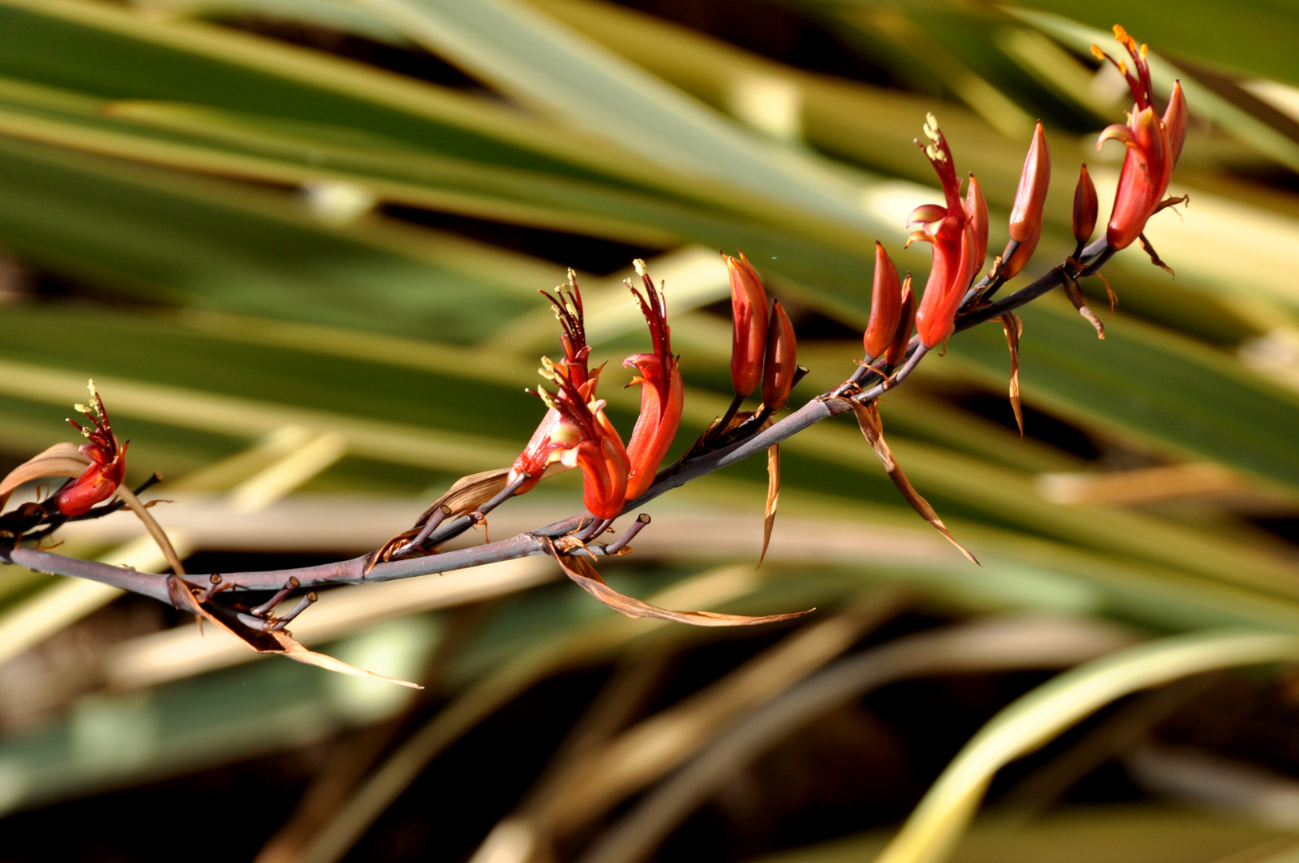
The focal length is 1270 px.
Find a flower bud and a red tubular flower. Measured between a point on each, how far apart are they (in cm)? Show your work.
Flower bud: pixel (747, 324), depth: about 25.9 cm
Red tubular flower: pixel (653, 390), depth: about 25.3 cm
Offset in the image plane: about 2.4 cm
Depth offset = 25.9 - 25.3 = 0.6 cm
Straight-line distance = sqrt(offset in the image plane^2 + depth offset^2) = sqrt(2.4^2 + 0.6^2) = 2.5 cm
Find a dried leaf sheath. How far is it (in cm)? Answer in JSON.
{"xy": [645, 607], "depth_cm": 22.8}
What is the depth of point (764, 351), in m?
0.259
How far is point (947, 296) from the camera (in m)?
0.241
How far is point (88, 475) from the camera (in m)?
0.265
